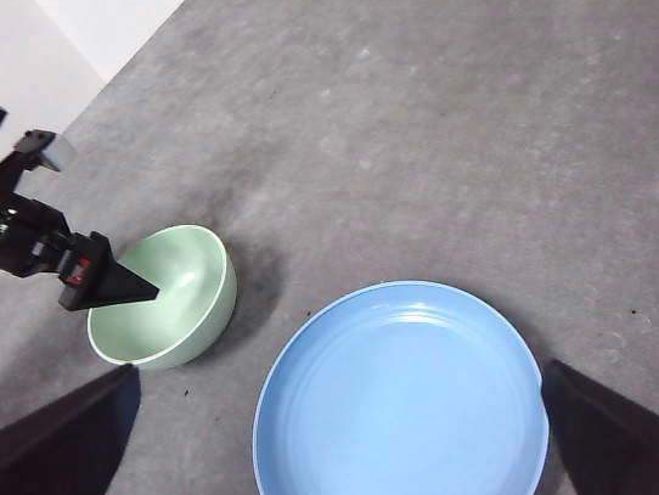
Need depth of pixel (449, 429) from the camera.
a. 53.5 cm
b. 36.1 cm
b

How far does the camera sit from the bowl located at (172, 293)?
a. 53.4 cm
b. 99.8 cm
a

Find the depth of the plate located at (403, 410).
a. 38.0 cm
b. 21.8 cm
a

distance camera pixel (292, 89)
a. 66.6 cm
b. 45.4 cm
a

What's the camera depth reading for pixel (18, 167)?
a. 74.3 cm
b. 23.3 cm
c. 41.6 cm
c

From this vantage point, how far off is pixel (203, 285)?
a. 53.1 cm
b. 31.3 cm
a

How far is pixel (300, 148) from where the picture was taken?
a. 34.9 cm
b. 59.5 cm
b

